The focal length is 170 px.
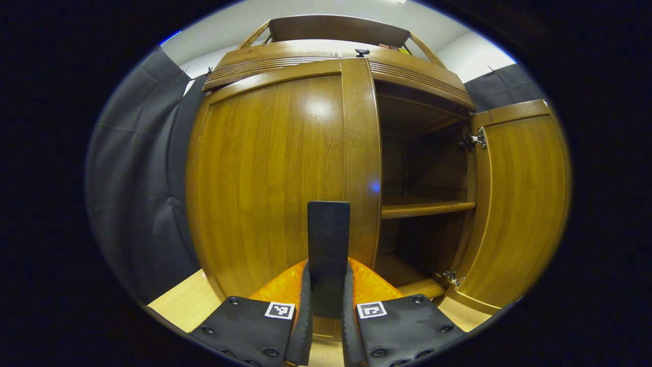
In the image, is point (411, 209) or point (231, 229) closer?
point (231, 229)

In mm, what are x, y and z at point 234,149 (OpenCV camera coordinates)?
(-112, -50, 174)

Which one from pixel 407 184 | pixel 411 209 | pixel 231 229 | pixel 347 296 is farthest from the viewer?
pixel 407 184

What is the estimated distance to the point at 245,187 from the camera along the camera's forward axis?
17.0cm

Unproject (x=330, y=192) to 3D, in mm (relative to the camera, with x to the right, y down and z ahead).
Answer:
(5, 7, 152)

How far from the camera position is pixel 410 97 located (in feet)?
0.73

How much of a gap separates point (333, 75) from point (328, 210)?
16.9cm

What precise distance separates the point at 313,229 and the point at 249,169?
0.12 meters

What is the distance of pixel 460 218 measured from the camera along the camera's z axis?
28.0cm

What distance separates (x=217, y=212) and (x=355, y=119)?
209 millimetres

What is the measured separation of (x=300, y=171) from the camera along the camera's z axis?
15.8 centimetres

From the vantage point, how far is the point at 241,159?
6.75 inches

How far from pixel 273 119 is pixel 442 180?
17.03 inches

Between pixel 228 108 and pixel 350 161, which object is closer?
pixel 350 161

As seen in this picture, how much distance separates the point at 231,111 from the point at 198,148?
7.9 centimetres

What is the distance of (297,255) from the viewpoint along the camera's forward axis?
157 millimetres

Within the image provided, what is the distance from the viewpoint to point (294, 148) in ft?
0.52

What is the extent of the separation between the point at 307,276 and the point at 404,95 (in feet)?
1.05

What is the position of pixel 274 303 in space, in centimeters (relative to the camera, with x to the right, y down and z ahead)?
(-2.7, 7.1, 6.1)

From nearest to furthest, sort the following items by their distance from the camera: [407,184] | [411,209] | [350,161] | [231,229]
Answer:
1. [350,161]
2. [231,229]
3. [411,209]
4. [407,184]

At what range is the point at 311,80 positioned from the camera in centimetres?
15.3

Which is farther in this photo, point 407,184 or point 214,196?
point 407,184

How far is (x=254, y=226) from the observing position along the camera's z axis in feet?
0.55
